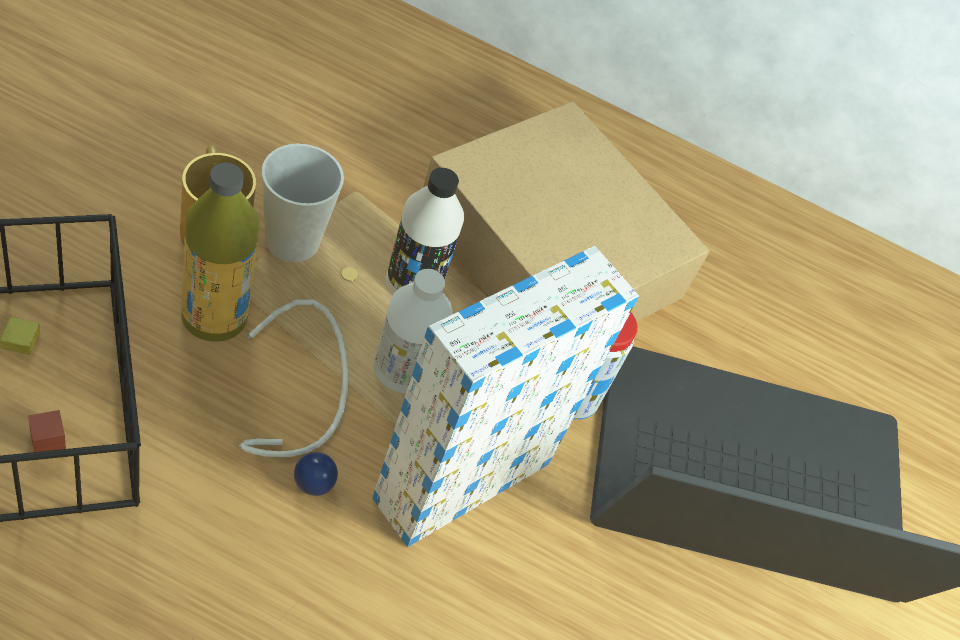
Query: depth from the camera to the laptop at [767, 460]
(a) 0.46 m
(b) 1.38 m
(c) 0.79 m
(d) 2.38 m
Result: b
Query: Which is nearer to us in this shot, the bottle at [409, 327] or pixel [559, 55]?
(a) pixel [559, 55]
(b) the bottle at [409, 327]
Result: b
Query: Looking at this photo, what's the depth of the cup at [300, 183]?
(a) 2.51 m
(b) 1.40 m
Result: b
